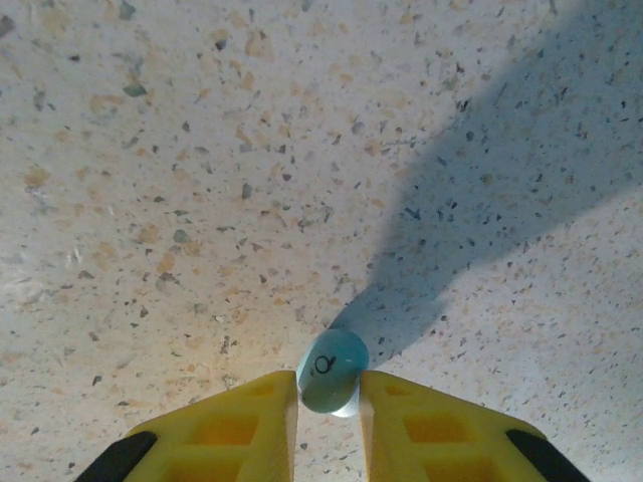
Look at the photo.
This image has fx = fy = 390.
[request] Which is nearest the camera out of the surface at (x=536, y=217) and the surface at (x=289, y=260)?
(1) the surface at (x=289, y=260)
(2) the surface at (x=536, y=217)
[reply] 1
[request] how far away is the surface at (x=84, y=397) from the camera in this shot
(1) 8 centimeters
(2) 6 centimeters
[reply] 1
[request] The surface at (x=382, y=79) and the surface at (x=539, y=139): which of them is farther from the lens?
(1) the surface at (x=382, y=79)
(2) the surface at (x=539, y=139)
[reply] 2
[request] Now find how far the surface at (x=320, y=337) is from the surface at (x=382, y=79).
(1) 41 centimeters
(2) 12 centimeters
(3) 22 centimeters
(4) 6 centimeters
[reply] 4
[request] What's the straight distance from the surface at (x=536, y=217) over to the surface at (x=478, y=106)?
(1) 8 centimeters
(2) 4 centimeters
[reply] 2
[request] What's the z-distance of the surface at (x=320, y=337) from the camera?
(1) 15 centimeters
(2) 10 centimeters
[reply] 2
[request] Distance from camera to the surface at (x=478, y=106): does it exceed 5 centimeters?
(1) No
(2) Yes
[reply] 2
